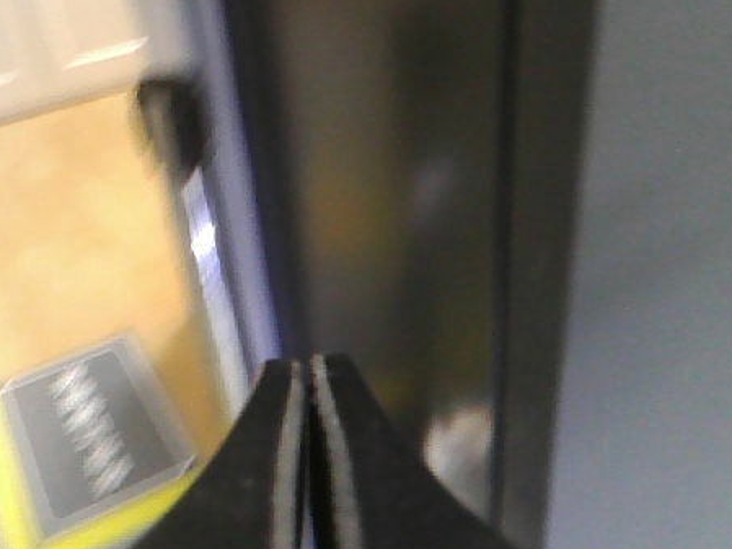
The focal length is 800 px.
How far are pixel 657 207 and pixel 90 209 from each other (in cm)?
193.5

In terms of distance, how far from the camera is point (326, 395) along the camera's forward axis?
10.6 cm

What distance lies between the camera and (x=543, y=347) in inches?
27.35

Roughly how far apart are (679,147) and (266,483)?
0.589m

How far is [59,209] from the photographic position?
7.503ft

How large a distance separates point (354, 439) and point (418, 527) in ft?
0.059

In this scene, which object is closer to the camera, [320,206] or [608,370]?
[608,370]

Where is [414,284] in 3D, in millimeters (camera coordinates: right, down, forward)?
(51, 10, 852)

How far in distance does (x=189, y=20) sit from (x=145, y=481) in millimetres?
884

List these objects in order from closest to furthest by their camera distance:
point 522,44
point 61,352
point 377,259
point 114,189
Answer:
point 522,44
point 377,259
point 61,352
point 114,189

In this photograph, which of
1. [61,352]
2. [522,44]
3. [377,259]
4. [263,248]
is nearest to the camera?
[522,44]

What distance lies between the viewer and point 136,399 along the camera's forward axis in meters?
1.660

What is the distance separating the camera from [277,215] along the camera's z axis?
1.146 m

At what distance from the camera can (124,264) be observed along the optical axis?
6.717ft

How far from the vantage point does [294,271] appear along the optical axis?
1182mm

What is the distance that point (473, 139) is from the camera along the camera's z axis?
2.153ft

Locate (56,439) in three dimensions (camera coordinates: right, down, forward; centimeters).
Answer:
(-61.1, 32.5, 159.1)

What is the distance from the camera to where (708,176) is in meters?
0.650

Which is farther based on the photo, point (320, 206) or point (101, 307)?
point (101, 307)

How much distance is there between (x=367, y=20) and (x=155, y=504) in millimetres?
1044

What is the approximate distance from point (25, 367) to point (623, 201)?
4.965ft

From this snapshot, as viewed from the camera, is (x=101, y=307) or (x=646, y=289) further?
(x=101, y=307)

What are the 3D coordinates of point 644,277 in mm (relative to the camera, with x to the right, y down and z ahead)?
(224, 1, 677)
